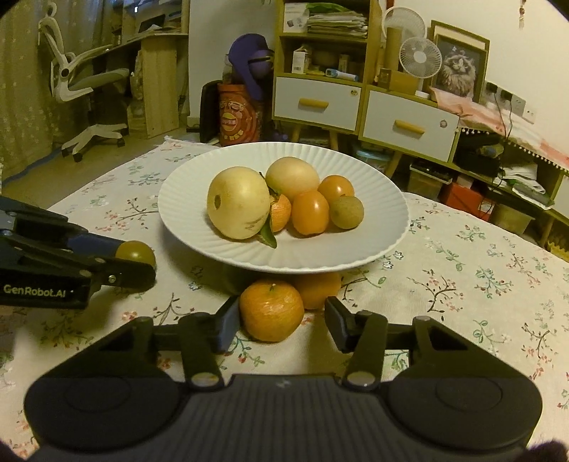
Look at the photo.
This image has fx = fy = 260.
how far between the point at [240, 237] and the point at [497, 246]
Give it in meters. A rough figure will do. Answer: 0.29 m
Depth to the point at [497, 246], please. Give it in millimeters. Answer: Estimated at 238 mm.
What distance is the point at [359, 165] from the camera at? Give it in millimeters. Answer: Its depth is about 273 mm.
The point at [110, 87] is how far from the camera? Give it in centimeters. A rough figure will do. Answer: Depth: 138 cm.
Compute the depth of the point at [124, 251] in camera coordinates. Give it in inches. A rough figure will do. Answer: Around 7 in.
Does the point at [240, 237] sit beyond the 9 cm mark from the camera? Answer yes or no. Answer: Yes
